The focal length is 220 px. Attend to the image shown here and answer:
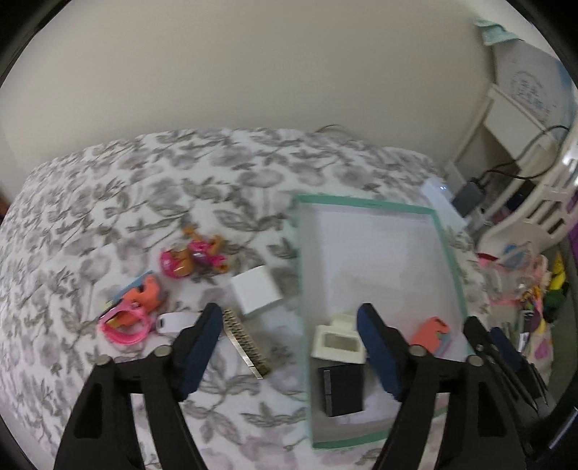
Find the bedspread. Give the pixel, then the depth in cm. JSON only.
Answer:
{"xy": [152, 188], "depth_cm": 30.6}

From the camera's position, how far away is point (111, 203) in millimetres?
286

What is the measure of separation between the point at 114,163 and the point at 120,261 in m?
0.256

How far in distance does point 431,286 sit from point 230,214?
12.00 inches

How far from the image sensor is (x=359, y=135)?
17.56 inches

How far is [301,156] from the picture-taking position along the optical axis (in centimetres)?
37.1

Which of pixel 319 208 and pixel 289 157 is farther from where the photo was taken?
pixel 289 157

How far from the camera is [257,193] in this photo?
316mm

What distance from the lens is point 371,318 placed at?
0.096 meters

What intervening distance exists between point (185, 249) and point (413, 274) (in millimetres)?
298

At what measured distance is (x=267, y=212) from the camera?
30.3 centimetres

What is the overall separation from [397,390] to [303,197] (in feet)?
0.838

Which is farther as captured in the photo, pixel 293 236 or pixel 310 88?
pixel 310 88

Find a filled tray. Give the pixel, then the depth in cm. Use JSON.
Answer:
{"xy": [450, 260], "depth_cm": 27.0}

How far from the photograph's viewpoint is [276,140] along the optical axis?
0.390 m

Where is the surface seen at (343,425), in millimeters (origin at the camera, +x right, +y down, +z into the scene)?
(59, 190, 177)

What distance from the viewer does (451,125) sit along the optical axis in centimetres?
38.2

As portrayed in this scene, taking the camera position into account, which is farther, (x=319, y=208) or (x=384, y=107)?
(x=384, y=107)

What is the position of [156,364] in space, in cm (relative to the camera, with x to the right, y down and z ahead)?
(-4.9, 4.3, 6.3)
